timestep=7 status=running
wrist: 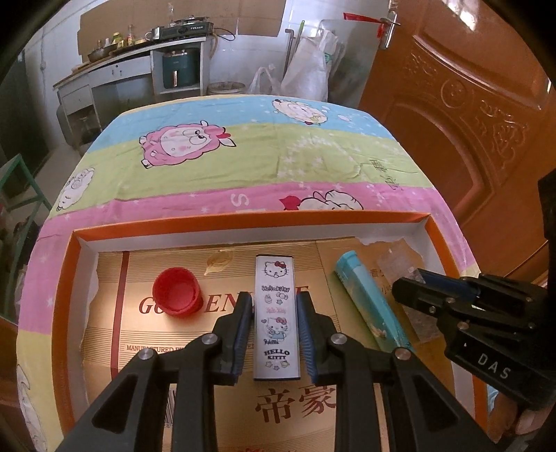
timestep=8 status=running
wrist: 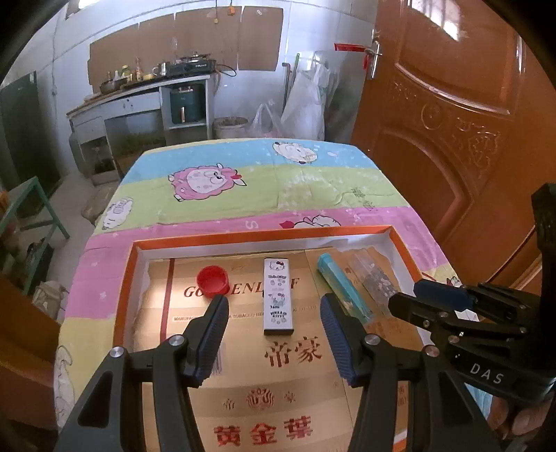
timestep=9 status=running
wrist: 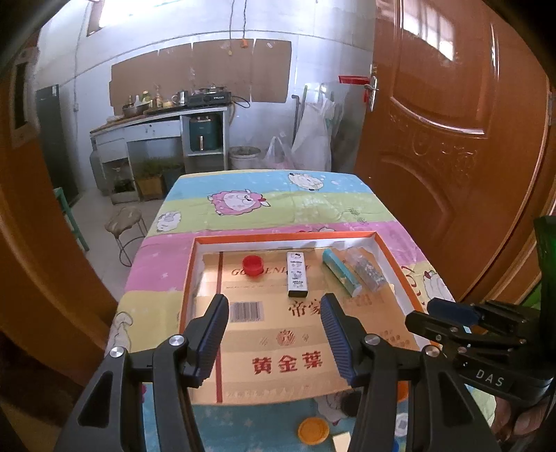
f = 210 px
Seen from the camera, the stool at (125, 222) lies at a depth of 38.6 in.
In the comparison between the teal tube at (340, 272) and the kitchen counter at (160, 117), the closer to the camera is the teal tube.
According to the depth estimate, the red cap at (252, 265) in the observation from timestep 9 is 11.8 in from the camera.
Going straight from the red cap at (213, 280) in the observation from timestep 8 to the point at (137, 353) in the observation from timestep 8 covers 5.1 in.
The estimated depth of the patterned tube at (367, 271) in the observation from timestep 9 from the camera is 11.4 in.
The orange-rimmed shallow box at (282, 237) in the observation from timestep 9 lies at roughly 12.9 in from the camera.
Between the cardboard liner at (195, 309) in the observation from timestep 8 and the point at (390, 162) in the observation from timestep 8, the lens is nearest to the cardboard liner at (195, 309) in the observation from timestep 8.
